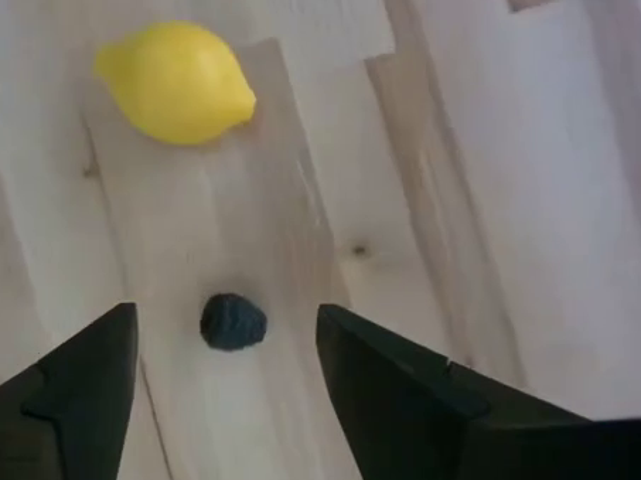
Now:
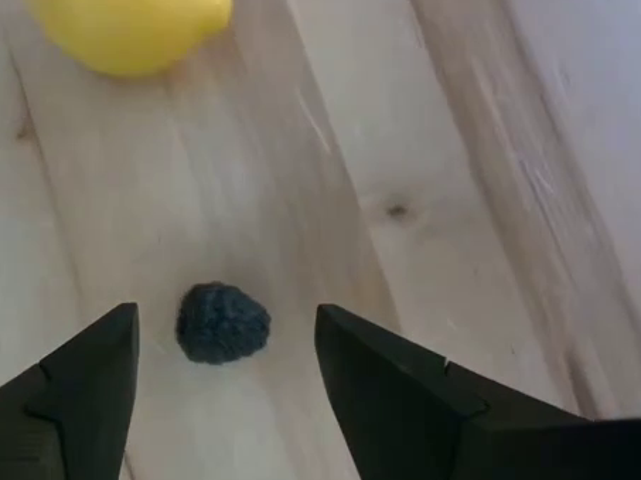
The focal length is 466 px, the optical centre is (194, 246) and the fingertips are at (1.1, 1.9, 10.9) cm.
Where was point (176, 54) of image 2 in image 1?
[211, 135]
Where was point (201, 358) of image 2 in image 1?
[218, 347]
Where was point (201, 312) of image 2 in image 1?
[220, 313]
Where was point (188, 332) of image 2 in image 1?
[210, 327]
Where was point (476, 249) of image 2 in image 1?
[411, 282]
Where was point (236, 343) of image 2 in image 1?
[243, 337]
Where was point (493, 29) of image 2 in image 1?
[433, 127]
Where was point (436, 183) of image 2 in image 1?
[387, 233]
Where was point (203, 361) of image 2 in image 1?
[219, 350]
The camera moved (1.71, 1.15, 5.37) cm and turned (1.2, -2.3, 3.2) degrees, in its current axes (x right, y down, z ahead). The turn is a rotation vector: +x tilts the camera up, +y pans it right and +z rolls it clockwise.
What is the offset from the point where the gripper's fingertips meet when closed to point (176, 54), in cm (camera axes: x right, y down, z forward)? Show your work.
Match in image 1: (211, 135)
Lens distortion: small
Without the rotation = (211, 135) rotated by (-1.2, 2.3, -3.2) degrees = (224, 144)
Shift in y = 144 - 54 = 90 px
Pixels from centre = 144 - 246 = -102 px
Depth = (focal length * move down - pixels from centre * move ahead) / shift = (466 * 1.15 - (-102) * 5.37) / 90 = (535.9 - (-547.74)) / 90 = 1083.64 / 90 = 12.0 cm
Right of the camera = (x - centre x) * depth / focal length = (176 - 194) * 12.0 / 466 = -0.5 cm
Down from the camera = (y - centre y) * depth / focal length = (54 - 246) * 12.0 / 466 = -4.9 cm
Offset = (right, down, depth) - fingertips = (-0.5, -4.9, 12.0) - (1.1, 1.9, 10.9) = (-1.6, -6.8, 1.1) cm
Would the fingertips close on that exact spot? no
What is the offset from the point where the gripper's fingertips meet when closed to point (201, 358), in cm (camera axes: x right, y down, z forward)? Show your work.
Match in image 1: (218, 347)
Lens distortion: small
Without the rotation = (218, 347) rotated by (-1.2, 2.3, -3.2) degrees = (243, 356)
Shift in x = 243 - 201 = 42 px
Pixels from centre = 243 - 194 = 49 px
Depth = (focal length * move right - pixels from centre * move ahead) / shift = (466 * 1.71 - 49 * 5.37) / 42 = (796.86 - 263.13) / 42 = 533.73 / 42 = 12.7 cm
Right of the camera = (x - centre x) * depth / focal length = (201 - 194) * 12.7 / 466 = 0.2 cm
Down from the camera = (y - centre y) * depth / focal length = (358 - 246) * 12.7 / 466 = 3.1 cm
Offset = (right, down, depth) - fingertips = (0.2, 3.1, 12.7) - (1.1, 1.9, 10.9) = (-0.9, 1.2, 1.8) cm
Would the fingertips close on that exact spot? maybe
